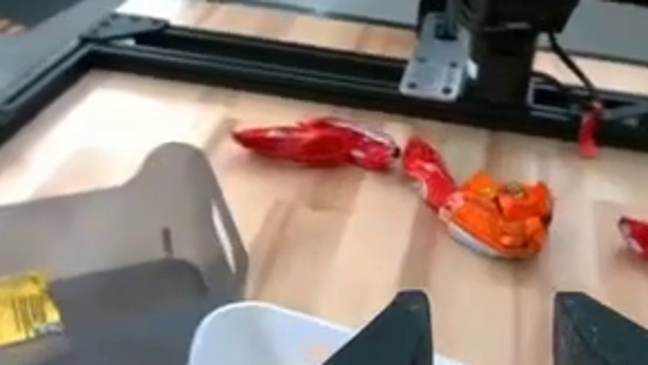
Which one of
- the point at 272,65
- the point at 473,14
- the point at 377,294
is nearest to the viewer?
the point at 377,294

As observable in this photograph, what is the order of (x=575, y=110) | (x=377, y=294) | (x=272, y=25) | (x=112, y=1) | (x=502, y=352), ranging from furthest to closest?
(x=112, y=1)
(x=272, y=25)
(x=575, y=110)
(x=377, y=294)
(x=502, y=352)

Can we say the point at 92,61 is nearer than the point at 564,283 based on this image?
No

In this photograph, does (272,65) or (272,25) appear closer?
(272,65)

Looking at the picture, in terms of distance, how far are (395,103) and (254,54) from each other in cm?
14.9

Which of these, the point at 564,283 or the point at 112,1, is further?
the point at 112,1

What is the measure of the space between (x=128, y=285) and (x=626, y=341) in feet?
1.31

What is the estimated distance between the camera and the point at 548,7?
1.806ft

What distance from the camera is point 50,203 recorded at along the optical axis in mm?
430

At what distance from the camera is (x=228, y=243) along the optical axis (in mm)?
382

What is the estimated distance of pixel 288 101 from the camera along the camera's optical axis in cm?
64.7

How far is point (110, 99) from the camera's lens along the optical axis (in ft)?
2.10

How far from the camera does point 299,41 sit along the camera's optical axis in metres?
0.72

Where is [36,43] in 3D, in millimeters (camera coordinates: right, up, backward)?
(-1008, 495, -2743)

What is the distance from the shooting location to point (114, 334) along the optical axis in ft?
1.05

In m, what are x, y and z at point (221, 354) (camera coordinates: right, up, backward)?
(-0.044, -0.076, -0.327)

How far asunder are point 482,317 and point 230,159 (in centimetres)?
23.9

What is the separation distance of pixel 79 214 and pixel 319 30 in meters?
0.39

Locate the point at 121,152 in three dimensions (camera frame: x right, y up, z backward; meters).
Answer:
(-0.150, 0.022, -0.574)

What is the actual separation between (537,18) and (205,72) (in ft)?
0.96

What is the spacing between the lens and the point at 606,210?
52.5 cm

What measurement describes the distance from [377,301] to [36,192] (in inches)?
10.02

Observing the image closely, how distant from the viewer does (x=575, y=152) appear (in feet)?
1.94
